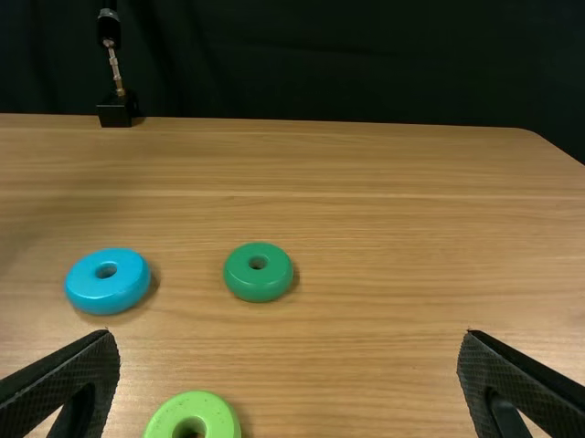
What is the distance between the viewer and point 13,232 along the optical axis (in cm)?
34.4

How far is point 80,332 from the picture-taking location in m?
0.258

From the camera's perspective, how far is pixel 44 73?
0.643 metres

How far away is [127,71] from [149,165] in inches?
12.33

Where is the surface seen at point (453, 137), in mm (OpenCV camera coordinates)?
(275, -137, 580)

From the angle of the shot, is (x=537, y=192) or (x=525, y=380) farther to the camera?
(x=537, y=192)

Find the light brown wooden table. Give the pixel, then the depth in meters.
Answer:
[392,211], 0.400 meters

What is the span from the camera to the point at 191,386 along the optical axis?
0.230 meters

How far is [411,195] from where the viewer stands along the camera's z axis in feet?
1.409

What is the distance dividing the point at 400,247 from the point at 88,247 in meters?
0.299

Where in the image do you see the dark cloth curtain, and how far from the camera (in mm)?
(320, 58), 636 mm

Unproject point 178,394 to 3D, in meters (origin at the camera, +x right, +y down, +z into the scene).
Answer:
(-0.069, 0.111, 0.225)

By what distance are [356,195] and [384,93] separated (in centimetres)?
33.6

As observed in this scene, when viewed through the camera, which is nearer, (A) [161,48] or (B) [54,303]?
(B) [54,303]

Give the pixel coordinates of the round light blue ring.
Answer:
[95,294]

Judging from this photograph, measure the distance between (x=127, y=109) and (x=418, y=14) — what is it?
1.646 ft

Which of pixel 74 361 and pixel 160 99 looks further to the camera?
pixel 160 99

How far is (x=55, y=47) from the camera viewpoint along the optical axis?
2.026 ft

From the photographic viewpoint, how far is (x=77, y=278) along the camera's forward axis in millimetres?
273

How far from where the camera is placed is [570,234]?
15.02 inches

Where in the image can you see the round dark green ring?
(259, 286)
